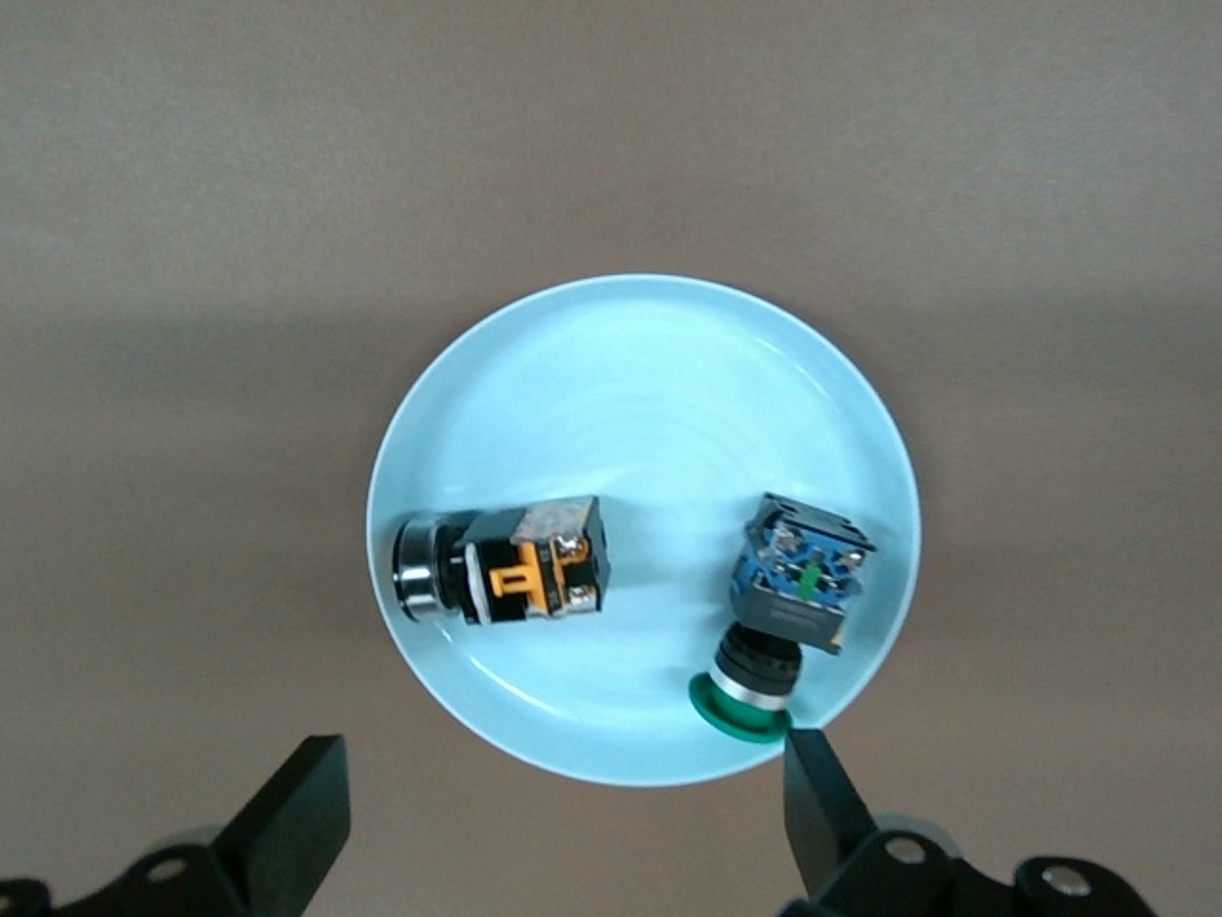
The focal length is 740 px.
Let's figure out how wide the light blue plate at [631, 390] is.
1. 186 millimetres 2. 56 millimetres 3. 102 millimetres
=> 1
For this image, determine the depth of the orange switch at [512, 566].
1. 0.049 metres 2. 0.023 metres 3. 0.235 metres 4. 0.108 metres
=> 3
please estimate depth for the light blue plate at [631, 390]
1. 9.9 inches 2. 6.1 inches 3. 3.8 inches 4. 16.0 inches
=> 1
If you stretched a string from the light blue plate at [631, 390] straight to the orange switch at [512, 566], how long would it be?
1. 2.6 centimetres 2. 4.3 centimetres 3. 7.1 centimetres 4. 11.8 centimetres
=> 3
